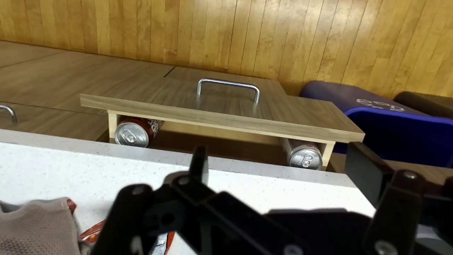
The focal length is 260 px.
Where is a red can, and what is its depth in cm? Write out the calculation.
Location: (137, 129)
Opposite edges: (116, 129), (156, 134)
Size in the image = √((156 - 116)² + (134 - 129)²) = 40 px
Actual size ≈ 6.2 cm
Depth = focal length × actual size / size in the image = 260 × 6.2 / 40 = 40.3 cm
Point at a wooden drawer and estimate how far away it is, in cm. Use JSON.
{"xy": [41, 120], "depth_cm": 48.5}
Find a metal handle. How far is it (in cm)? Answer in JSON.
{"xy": [257, 89], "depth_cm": 44.5}
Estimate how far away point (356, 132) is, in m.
0.402
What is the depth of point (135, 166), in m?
0.366
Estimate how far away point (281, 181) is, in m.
0.379
